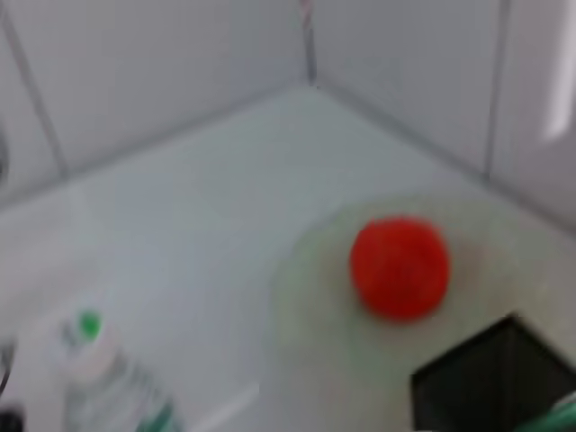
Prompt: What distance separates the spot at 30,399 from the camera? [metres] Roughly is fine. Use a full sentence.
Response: The camera is separated from the spot at 30,399 by 0.46 m.

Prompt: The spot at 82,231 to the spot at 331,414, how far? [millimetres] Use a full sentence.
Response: The Euclidean distance from the spot at 82,231 to the spot at 331,414 measures 387 mm.

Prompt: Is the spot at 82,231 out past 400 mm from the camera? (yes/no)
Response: Yes.

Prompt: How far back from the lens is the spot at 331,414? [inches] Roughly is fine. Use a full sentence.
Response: The spot at 331,414 lies at roughly 16 in from the camera.

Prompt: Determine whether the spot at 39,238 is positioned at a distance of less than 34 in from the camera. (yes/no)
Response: Yes.

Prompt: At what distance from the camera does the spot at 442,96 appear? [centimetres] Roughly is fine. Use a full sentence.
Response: Measured from the camera, the spot at 442,96 is 65 cm away.

